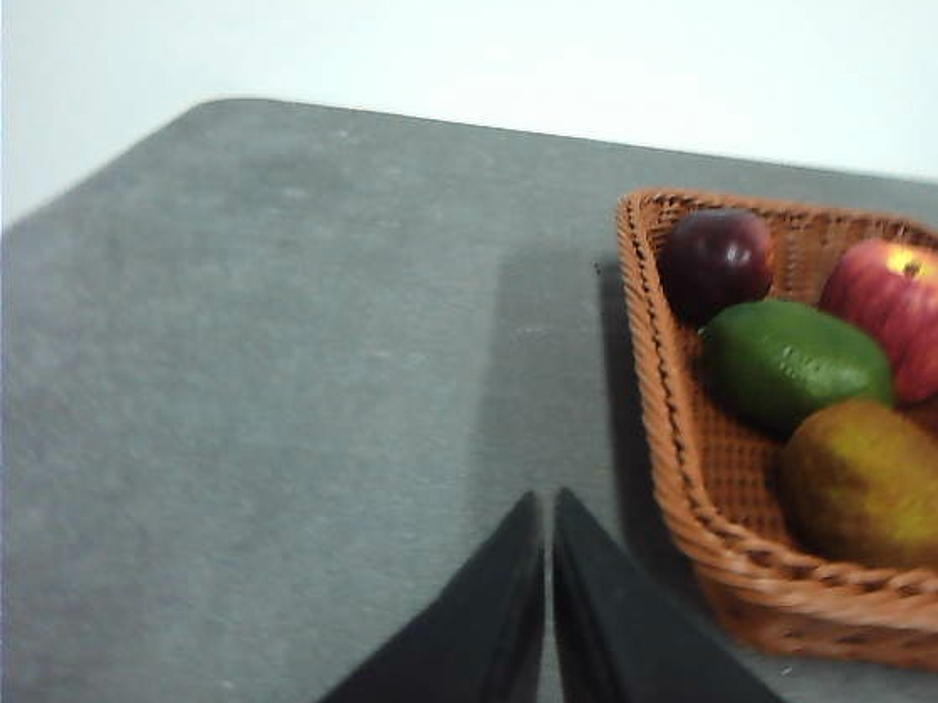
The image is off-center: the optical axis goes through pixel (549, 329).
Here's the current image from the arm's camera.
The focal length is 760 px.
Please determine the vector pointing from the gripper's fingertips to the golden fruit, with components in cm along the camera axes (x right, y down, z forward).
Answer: 10.9, 2.2, 13.1
